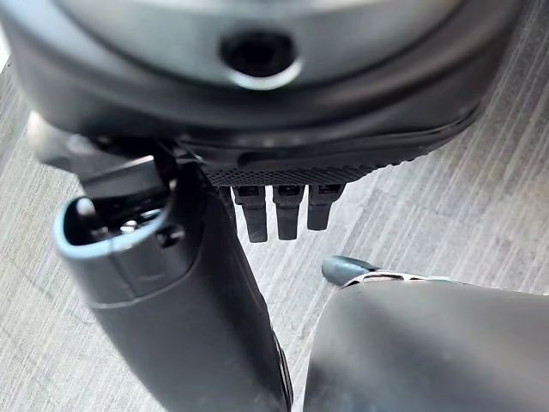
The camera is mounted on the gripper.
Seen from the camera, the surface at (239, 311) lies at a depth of 0.071 m.
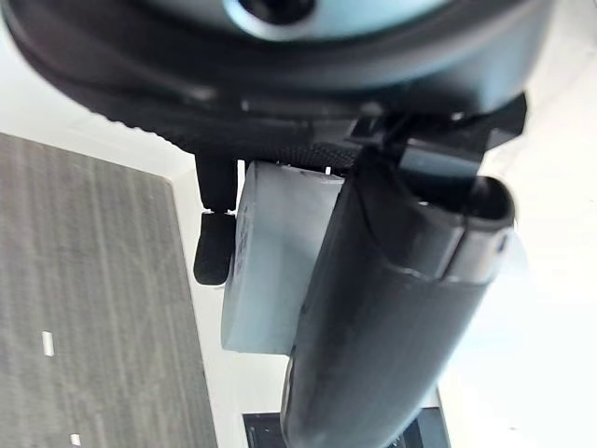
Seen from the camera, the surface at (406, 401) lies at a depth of 0.065 m.
